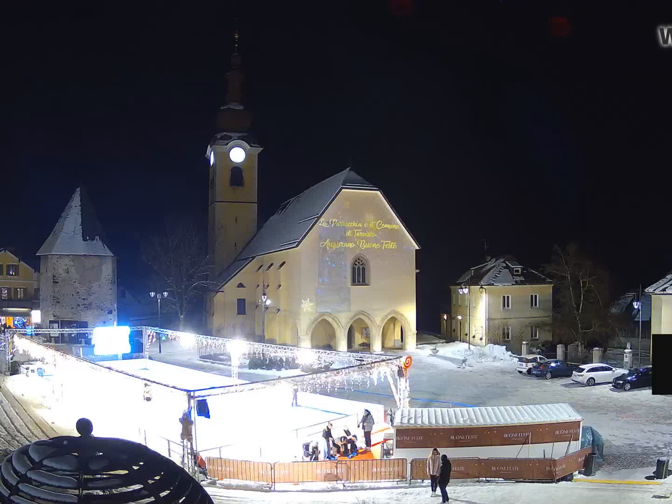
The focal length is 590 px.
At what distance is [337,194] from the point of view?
1439 inches

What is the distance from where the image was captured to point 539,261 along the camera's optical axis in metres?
67.1

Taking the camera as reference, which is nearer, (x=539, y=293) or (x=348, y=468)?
(x=348, y=468)

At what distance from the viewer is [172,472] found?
101 inches

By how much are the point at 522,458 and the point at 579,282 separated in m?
28.3

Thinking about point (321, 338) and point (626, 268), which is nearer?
point (321, 338)

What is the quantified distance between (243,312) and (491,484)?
108 feet

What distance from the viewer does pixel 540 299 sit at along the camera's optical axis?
137 feet

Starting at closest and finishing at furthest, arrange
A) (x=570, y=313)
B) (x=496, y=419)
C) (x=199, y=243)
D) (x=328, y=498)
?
(x=328, y=498) < (x=496, y=419) < (x=570, y=313) < (x=199, y=243)

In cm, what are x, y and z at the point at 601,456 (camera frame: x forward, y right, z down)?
(1526, 691, 533)

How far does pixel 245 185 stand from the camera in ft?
159

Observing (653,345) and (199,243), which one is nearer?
(653,345)

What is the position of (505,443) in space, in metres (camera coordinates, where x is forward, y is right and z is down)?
(14.39, 4.17, 4.70)

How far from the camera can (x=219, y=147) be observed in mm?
47366

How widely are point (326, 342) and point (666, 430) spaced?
24521 millimetres

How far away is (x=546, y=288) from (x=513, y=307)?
3000 mm

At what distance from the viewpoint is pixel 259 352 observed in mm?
30809

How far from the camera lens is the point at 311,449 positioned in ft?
48.6

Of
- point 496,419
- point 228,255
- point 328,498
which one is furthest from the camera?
point 228,255

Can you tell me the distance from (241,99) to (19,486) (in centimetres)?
4787

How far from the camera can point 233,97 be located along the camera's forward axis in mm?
47835

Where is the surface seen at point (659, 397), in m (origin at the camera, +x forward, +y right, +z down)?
(23.36, 12.88, 5.81)

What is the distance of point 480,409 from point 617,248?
53133mm
